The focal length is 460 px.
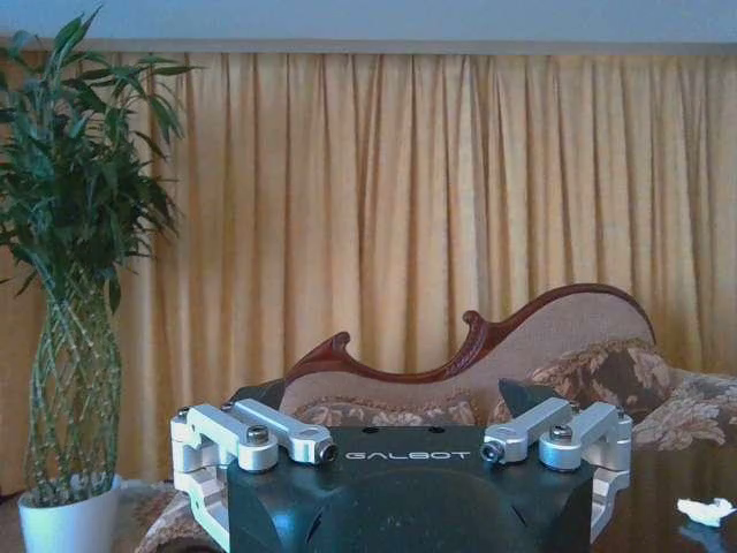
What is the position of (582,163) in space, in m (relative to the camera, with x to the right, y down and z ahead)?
(1.195, -0.674, 2.552)

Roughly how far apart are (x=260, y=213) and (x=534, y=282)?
1558 millimetres

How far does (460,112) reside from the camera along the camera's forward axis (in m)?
2.48

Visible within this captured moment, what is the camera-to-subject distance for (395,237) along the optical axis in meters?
2.47

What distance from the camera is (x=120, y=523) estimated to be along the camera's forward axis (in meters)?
2.07

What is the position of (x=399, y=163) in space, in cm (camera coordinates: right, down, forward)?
(15.5, -65.2, 248.2)

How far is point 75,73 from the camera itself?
88.69 inches

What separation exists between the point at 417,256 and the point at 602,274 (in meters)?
1.06

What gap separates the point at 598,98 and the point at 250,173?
6.546ft

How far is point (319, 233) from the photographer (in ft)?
8.06

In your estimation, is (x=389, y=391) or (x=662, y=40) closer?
(x=389, y=391)

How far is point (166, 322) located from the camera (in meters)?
2.40

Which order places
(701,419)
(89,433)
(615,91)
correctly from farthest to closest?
(615,91)
(89,433)
(701,419)

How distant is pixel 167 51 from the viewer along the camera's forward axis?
2.38 metres

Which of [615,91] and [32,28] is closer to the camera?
[32,28]

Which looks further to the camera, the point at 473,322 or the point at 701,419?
the point at 473,322

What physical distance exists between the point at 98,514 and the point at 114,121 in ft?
4.99

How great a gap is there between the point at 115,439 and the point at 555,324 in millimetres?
1863

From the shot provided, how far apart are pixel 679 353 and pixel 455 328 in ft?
4.23

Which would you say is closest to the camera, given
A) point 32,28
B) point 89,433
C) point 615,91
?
point 89,433

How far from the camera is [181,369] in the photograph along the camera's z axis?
236.6cm

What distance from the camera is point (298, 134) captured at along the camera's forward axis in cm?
245.4

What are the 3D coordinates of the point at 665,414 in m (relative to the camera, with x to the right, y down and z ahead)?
(0.978, 0.439, 1.496)
